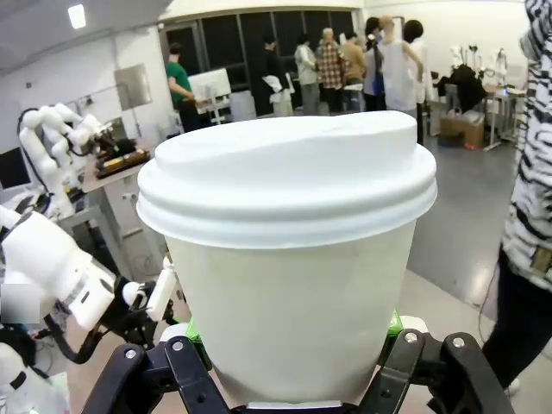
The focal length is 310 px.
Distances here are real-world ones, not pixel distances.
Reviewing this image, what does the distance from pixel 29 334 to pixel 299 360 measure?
8.503ft

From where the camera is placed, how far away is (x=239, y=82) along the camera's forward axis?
624.1cm

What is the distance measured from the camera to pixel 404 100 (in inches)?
109.05

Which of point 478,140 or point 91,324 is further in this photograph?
point 478,140

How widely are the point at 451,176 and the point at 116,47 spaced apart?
232.73 inches

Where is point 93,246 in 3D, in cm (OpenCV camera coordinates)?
(-149.6, 26.6, 226.6)

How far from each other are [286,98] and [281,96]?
8.2 cm

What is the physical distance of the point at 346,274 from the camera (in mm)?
71

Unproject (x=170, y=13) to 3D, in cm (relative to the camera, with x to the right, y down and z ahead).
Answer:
(-200.4, -378.2, 485.3)

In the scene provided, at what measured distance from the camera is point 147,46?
510.4 centimetres

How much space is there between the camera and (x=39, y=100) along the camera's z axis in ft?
14.334

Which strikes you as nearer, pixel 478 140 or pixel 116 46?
pixel 478 140

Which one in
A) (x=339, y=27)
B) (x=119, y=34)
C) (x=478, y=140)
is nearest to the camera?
(x=478, y=140)

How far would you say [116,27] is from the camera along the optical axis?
4.567 metres

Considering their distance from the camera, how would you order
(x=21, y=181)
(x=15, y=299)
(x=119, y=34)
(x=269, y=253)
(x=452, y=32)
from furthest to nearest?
(x=119, y=34) > (x=452, y=32) > (x=21, y=181) > (x=15, y=299) > (x=269, y=253)

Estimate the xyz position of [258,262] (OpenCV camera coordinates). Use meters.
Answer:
(-0.004, 0.011, 0.068)

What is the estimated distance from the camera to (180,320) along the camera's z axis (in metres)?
0.690

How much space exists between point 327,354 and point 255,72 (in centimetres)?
696.8

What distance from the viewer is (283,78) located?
4.337 metres

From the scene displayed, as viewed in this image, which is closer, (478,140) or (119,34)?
(478,140)

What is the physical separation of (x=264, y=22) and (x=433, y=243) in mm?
5910

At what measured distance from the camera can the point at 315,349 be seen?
0.270ft

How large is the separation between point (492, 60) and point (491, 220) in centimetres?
279.5
